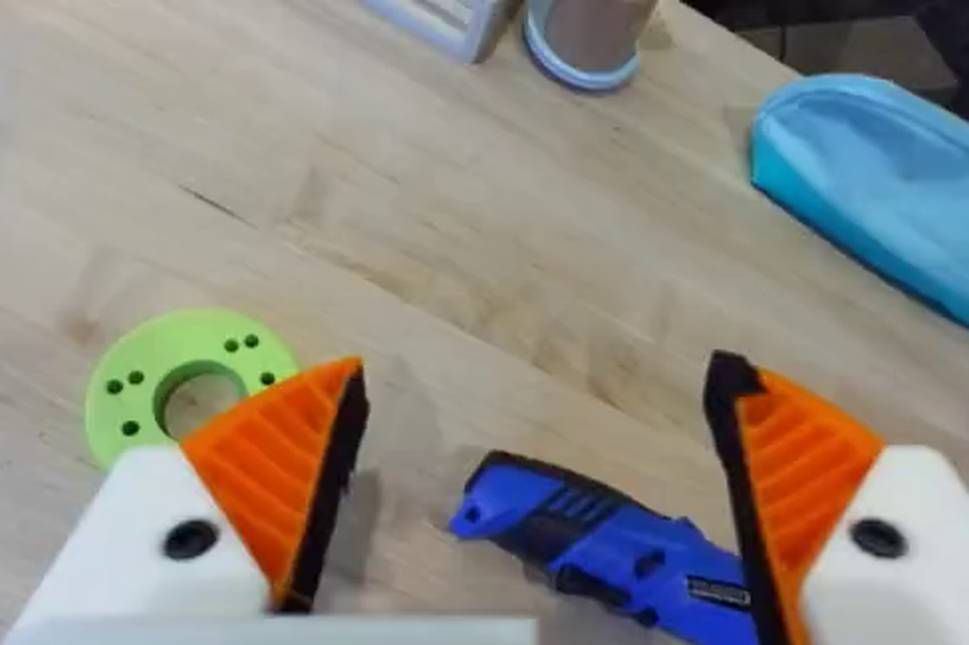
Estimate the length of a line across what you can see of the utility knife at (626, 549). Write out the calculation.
Physical size ≈ 4.7 cm
Endpoints: (604, 603), (644, 506)
Size in pixels = √((644 - 604)² + (603 - 506)²) = 105 px
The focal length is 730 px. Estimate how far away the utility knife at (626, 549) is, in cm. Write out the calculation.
Distance = focal length × physical size / size in pixels = 730 × 4.7 / 105 = 32.7 cm
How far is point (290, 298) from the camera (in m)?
0.358
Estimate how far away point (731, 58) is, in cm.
51.9
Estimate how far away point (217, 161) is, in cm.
37.1
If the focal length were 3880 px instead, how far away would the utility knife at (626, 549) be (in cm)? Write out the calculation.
Distance = focal length × physical size / size in pixels = 3880 × 4.7 / 105 = 173.7 cm
